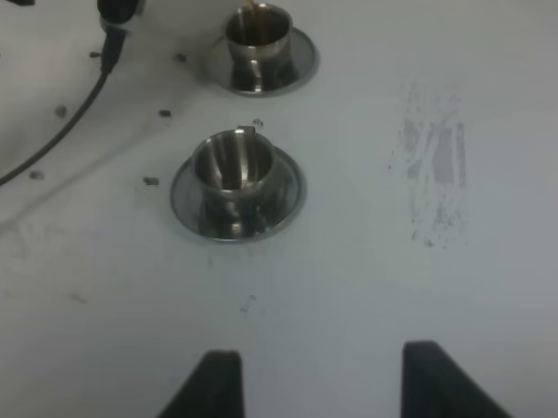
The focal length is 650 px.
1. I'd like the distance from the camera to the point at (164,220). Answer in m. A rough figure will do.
0.47 m
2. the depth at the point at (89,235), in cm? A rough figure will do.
47 cm
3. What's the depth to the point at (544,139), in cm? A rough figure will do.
49 cm
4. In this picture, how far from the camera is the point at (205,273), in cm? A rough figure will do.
44 cm
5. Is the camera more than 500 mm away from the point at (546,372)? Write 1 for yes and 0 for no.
0
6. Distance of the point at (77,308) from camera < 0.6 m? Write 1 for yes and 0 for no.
1
